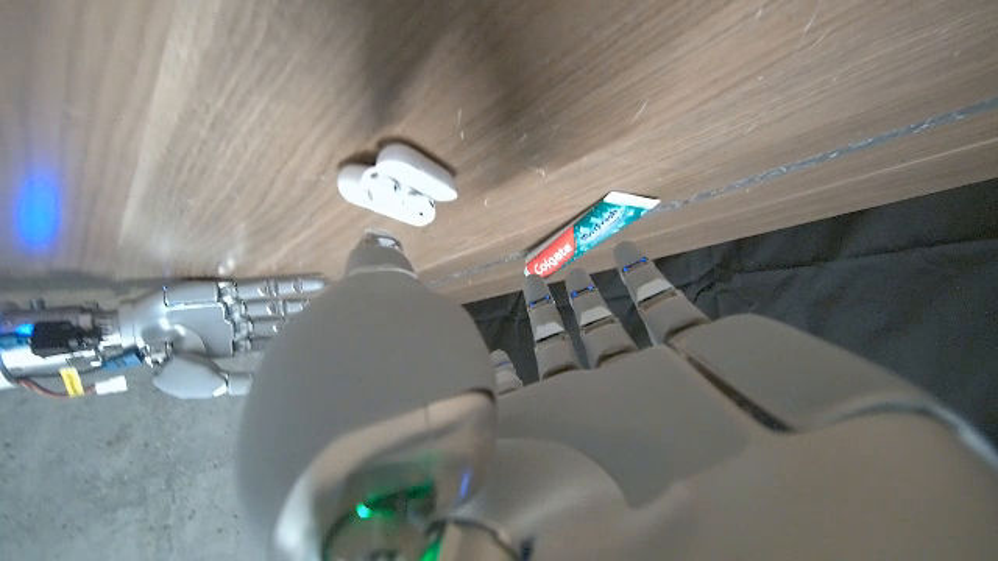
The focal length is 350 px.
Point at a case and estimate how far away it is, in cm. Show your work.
Pixel: (396, 184)
Opposite edges: (346, 162), (452, 200)
Span in pixels = √((452 - 346)² + (200 - 162)²) = 113 px
True span ≈ 6.7 cm
Distance = focal length · true span / span in pixels = 350 · 6.7 / 113 = 20.8 cm
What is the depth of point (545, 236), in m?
0.385
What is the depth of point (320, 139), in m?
0.177
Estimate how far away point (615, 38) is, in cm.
14.0
